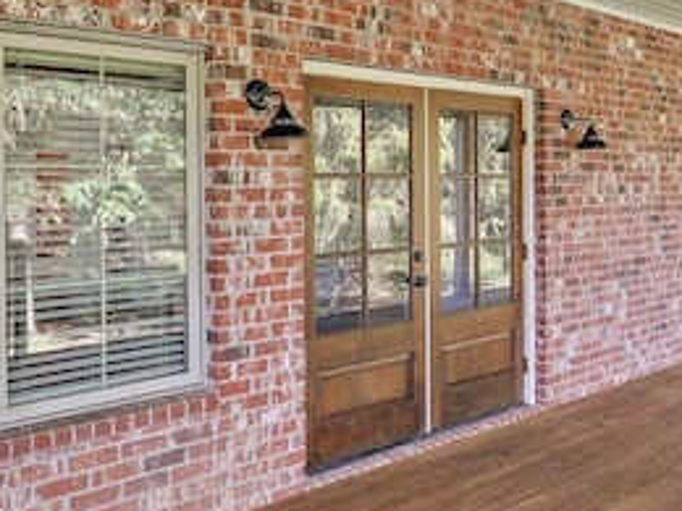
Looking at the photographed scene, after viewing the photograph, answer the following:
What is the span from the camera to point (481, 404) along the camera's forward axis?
16.4 ft

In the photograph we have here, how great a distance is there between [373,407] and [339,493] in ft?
1.94

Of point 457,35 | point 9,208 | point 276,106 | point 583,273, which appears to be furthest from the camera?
point 583,273

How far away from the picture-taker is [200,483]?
3.59m

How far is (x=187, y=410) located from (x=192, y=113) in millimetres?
1237

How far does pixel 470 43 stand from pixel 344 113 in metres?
0.98

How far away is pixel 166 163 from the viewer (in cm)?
348

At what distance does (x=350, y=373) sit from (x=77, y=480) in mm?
1489

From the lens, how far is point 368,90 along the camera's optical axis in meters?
4.24

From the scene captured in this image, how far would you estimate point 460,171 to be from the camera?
4.79 m

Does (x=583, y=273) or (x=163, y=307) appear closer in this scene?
(x=163, y=307)

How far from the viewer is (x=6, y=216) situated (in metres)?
3.07

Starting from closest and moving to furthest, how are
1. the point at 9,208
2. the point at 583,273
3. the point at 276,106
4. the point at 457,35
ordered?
1. the point at 9,208
2. the point at 276,106
3. the point at 457,35
4. the point at 583,273

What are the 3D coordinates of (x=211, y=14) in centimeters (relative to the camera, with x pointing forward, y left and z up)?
(348, 55, 104)

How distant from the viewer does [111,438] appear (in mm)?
3314

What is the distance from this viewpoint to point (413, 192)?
178 inches

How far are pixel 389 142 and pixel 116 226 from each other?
1.63m

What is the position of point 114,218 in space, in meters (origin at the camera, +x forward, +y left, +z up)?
(3.36, 0.89, 0.16)

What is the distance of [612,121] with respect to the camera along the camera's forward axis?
5.63 m

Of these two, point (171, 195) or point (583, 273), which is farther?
point (583, 273)

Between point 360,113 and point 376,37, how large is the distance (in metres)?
0.40

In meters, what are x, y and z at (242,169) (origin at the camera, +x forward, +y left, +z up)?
(3.64, 0.42, 0.39)
